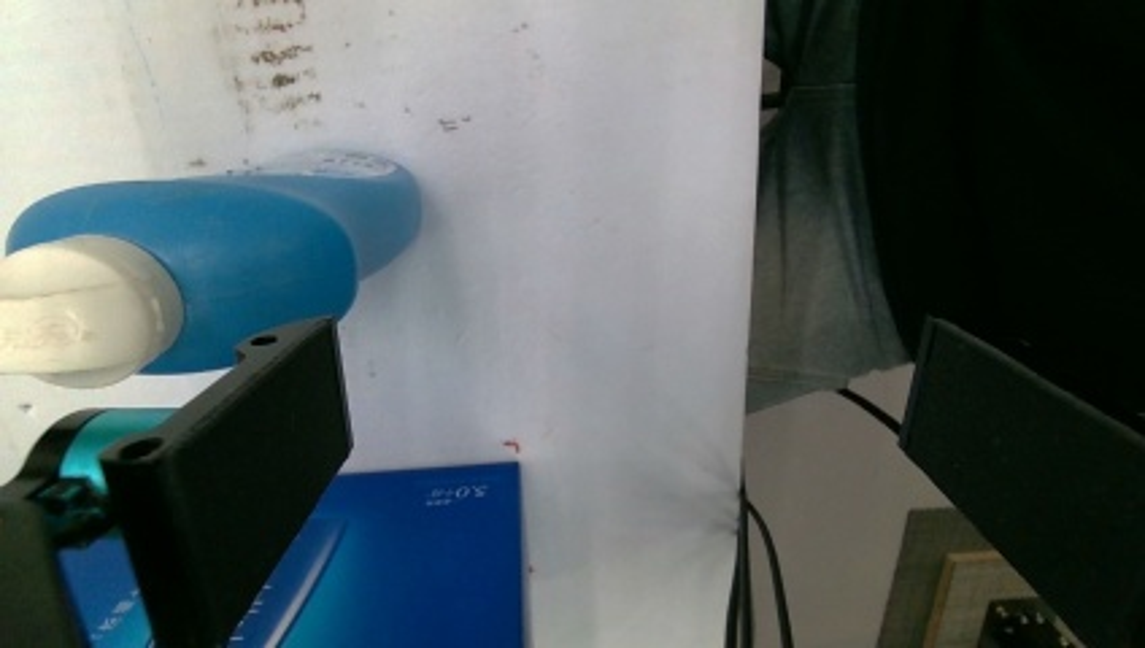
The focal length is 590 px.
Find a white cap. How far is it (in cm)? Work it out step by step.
Position in the image: (90, 292)
Edge pixels: (91, 236), (91, 384)
Size in the image = 384 - 236 = 148 px
Physical size: about 3.2 cm
Distance from the camera = focal length * physical size / size in the image = 590 * 3.2 / 148 = 12.8 cm
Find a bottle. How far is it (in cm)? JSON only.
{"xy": [157, 268], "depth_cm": 13.3}
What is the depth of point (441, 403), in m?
0.347
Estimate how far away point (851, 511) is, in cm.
125.9
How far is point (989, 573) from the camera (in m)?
1.347
